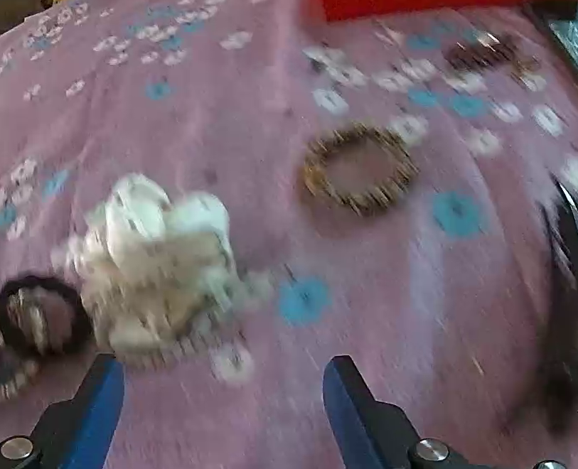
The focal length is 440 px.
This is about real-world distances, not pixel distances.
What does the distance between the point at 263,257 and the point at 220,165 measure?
0.075m

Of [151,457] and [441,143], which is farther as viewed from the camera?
[441,143]

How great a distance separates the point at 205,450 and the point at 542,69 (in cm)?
30.6

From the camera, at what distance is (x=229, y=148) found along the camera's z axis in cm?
26.7

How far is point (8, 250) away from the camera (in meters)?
0.269

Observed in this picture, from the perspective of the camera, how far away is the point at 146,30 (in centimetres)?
39.6

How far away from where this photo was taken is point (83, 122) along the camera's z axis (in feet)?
1.081

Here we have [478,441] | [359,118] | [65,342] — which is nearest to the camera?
[478,441]

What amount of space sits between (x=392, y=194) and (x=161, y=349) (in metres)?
0.138

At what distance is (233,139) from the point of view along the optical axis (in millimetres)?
271

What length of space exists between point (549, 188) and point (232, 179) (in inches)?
7.06

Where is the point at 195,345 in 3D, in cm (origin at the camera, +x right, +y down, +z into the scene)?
(-4.4, 5.3, 20.0)

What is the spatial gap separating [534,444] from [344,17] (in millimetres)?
312

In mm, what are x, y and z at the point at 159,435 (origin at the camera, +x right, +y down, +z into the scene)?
(-57, 92, 178)

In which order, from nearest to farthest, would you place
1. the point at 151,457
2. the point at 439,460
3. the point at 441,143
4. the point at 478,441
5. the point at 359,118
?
the point at 439,460
the point at 478,441
the point at 151,457
the point at 441,143
the point at 359,118

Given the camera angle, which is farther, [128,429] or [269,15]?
[269,15]

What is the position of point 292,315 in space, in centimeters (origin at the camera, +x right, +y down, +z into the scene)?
(0.2, 3.7, 19.8)

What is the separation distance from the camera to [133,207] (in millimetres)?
177

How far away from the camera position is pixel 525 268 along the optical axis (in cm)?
18.5

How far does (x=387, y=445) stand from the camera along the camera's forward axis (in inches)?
2.98

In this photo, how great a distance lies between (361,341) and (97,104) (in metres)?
0.297

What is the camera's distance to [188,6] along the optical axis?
40.2cm

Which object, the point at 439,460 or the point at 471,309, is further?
the point at 471,309
